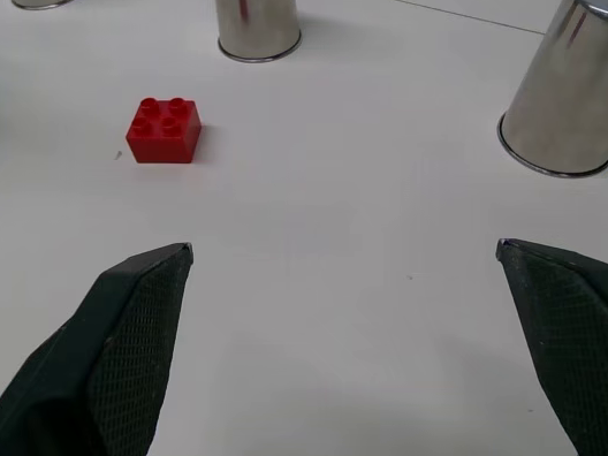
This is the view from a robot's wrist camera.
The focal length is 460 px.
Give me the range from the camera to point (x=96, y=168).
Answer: 24.4 centimetres
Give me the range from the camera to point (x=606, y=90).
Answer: 19.3 centimetres
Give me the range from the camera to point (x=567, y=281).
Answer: 7.8 centimetres
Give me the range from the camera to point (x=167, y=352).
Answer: 8.6 centimetres
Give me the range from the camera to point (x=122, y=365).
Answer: 6.6 centimetres
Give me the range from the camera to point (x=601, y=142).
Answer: 21.3 centimetres
